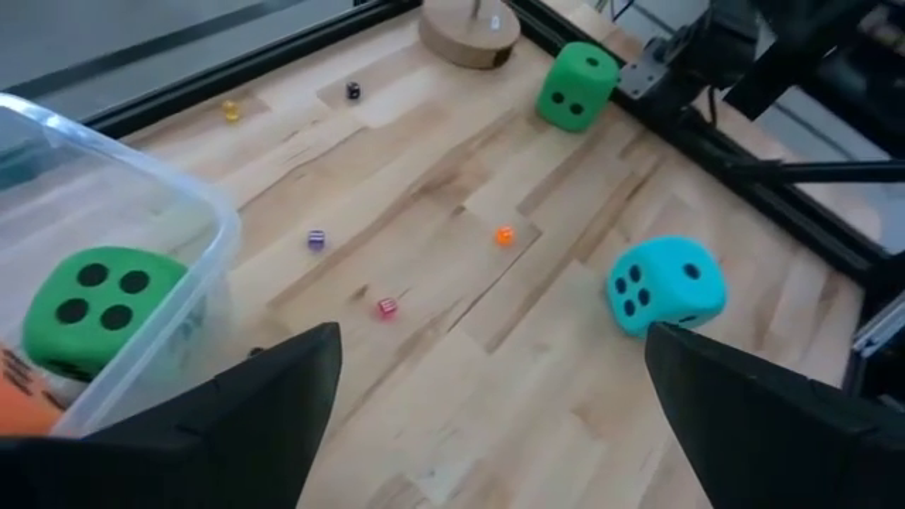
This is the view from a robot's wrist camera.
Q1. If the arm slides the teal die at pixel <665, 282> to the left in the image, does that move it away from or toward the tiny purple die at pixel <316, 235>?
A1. Toward.

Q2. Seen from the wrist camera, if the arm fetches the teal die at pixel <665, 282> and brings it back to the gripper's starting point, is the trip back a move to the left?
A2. Yes.

